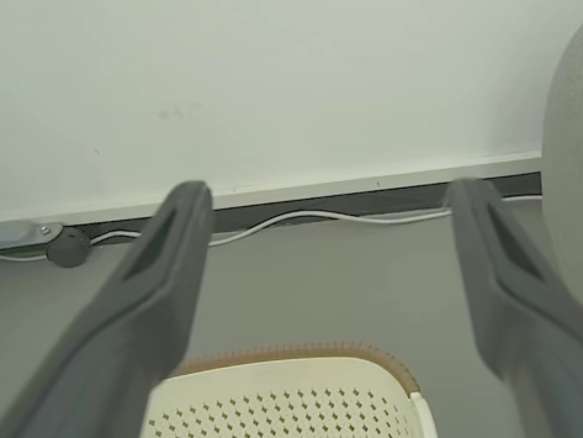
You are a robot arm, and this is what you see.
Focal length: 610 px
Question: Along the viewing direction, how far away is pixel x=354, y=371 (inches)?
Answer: Close to 18.9 in.

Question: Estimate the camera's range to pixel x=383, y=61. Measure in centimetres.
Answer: Roughly 64.5 cm.

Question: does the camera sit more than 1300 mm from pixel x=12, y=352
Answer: No

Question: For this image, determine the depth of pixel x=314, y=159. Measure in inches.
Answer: 29.2 in.

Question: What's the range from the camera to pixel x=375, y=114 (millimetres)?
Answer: 689 mm or so.

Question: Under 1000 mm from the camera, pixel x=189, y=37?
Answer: Yes

